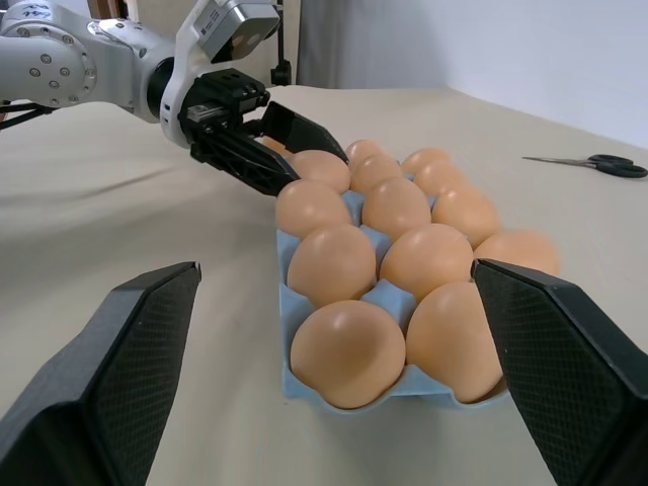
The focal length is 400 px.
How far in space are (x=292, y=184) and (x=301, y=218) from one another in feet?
0.07

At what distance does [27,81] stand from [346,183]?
216 mm

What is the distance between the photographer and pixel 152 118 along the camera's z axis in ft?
0.99

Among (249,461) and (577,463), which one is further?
(249,461)

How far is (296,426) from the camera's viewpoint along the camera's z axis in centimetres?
16.7

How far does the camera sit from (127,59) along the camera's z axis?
27.6 cm

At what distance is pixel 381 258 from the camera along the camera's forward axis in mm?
202

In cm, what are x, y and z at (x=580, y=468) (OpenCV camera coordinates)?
(4.2, 3.6, 6.4)

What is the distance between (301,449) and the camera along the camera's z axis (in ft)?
0.52

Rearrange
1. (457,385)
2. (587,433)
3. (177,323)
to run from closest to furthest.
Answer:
(587,433) → (177,323) → (457,385)

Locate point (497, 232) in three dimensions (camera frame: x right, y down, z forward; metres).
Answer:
(0.107, -0.006, 0.237)

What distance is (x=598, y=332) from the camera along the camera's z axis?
0.209ft

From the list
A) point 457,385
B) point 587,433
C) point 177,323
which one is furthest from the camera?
point 457,385

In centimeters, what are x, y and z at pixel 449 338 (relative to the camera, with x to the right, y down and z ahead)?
(4.8, 3.6, 14.7)

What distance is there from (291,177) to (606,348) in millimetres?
201

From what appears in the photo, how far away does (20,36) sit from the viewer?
0.812 feet

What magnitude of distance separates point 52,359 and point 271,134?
26.7 cm

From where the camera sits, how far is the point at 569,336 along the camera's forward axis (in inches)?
2.59

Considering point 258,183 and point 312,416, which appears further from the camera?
point 258,183

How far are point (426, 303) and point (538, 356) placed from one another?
0.280 ft

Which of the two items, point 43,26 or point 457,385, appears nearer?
point 457,385

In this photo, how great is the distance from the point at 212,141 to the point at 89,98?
0.342 ft

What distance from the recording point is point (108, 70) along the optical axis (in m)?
0.28
